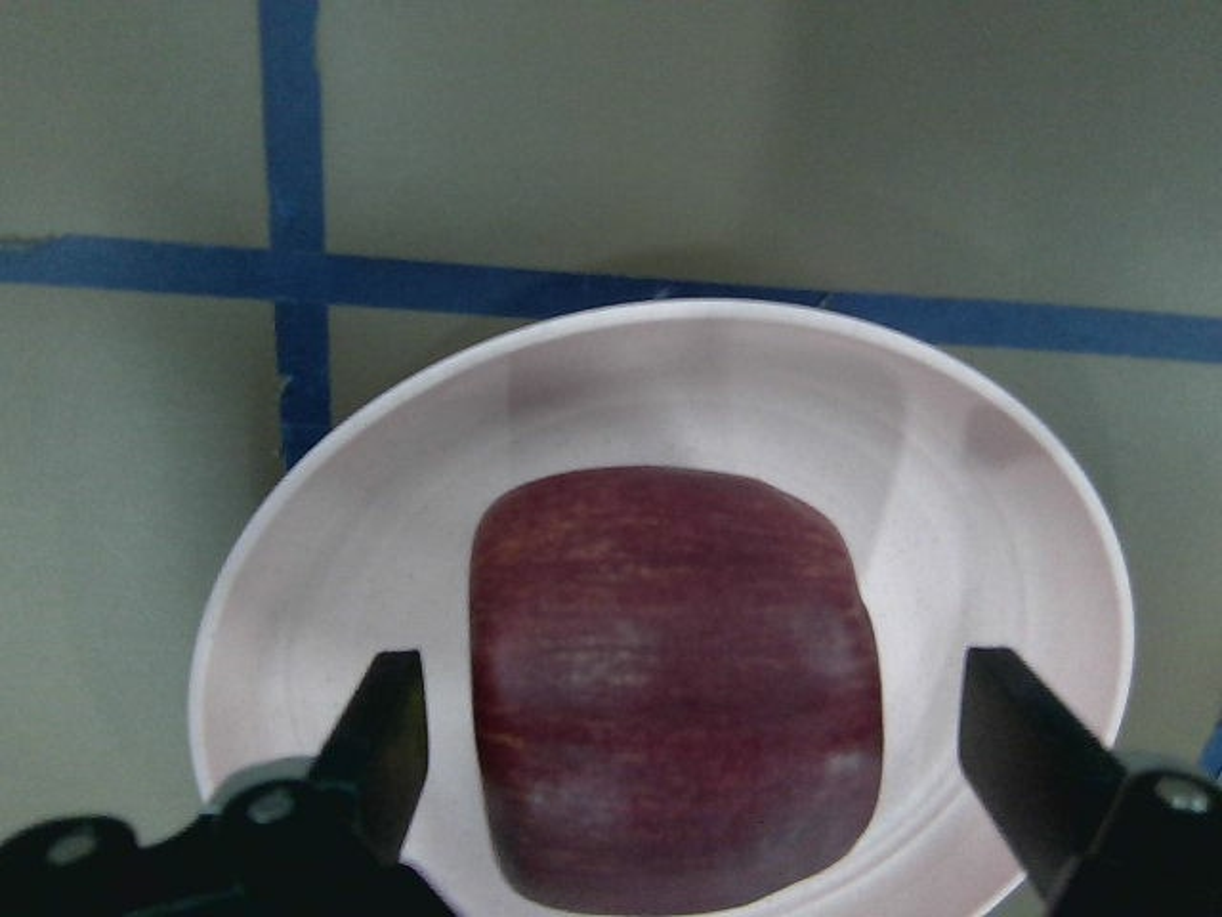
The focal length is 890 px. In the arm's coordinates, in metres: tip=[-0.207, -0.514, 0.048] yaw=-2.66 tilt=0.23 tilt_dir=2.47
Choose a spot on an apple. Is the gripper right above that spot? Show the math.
Apple: at (676, 696)
Where the gripper would land: (690, 672)
Offset right in the image ≈ -0.006 m
Offset up in the image ≈ 0.018 m (as if seen from straight overhead; perspective puts the point's pixel below the landing spot)
Image right, in the arm's axes = (cos(yaw), sin(yaw)) = (cos(-2.66), sin(-2.66)) = (-0.886, -0.463)
Image up, in the arm's axes = (-sin(yaw), cos(yaw)) = (0.463, -0.886)
Move = offset right * image right + offset up * image up = -0.006 * (-0.886, -0.463) + 0.018 * (0.463, -0.886) = (0.014, -0.013) m
Goal = tip + move = (-0.207, -0.514) + (0.014, -0.013) = (-0.193, -0.527) m
Distance to move = sqrt(0.014^2 + (-0.013)^2) = 0.019 m
Lined up (within 0.02 m)? 0.019 < 0.02, so yes
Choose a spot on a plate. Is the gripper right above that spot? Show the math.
Plate: at (969, 516)
Where the gripper would land: (690, 672)
Offset right in the image ≈ 0.065 m
Offset up in the image ≈ 0.009 m
Image right, in the arm's axes = (cos(yaw), sin(yaw)) = (cos(-2.66), sin(-2.66)) = (-0.886, -0.463)
Image up, in the arm's axes = (-sin(yaw), cos(yaw)) = (0.463, -0.886)
Move = offset right * image right + offset up * image up = 0.065 * (-0.886, -0.463) + 0.009 * (0.463, -0.886) = (-0.053, -0.038) m
Goal = tip + move = (-0.207, -0.514) + (-0.053, -0.038) = (-0.260, -0.552) m
Distance to move = sqrt((-0.053)^2 + (-0.038)^2) = 0.065 m
Lined up (within 0.02 m)? 0.065 >= 0.02, so no
